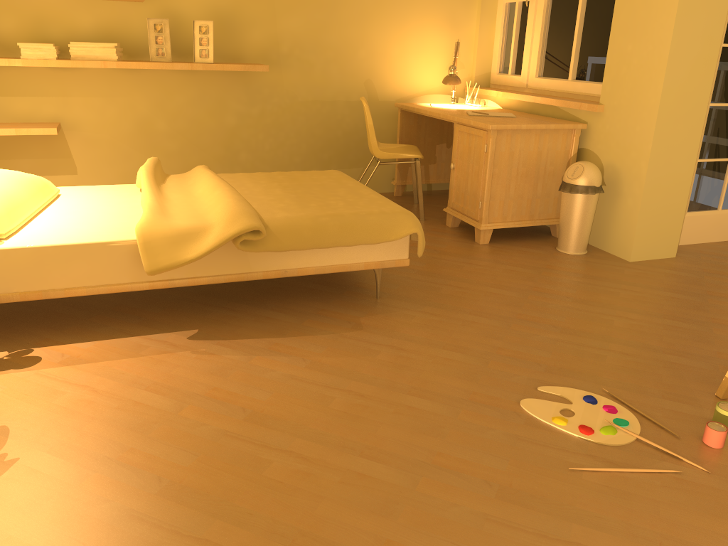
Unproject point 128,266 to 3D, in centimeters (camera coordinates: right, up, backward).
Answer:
(-92, 2, -246)

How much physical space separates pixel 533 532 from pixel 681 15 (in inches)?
111

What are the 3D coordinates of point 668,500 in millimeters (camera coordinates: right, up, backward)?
(814, -607, -1685)

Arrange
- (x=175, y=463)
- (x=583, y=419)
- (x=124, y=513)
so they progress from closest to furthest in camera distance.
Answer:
(x=124, y=513), (x=175, y=463), (x=583, y=419)

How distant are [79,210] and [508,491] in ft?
7.10

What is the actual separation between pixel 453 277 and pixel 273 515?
6.32 ft

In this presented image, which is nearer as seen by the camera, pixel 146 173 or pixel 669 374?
pixel 669 374

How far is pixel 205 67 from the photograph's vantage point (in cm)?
408

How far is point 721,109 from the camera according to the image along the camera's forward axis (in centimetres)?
376

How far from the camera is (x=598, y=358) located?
8.07ft

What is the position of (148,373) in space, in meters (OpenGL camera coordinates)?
(-0.76, -0.36, -2.23)

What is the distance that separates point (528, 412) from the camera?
2.07 m

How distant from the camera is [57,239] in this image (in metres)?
2.39

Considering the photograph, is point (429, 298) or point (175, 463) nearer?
point (175, 463)

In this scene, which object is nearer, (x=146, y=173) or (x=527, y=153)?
(x=146, y=173)

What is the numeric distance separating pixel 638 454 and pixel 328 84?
3590mm

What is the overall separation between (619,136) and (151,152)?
10.0 feet

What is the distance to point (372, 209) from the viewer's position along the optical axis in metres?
2.83

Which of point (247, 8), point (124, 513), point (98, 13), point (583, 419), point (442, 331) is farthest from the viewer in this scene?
point (247, 8)

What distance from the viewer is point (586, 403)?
83.8 inches

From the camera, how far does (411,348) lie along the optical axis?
2.49m

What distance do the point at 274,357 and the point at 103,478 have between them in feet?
2.65

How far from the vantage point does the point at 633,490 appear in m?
1.72
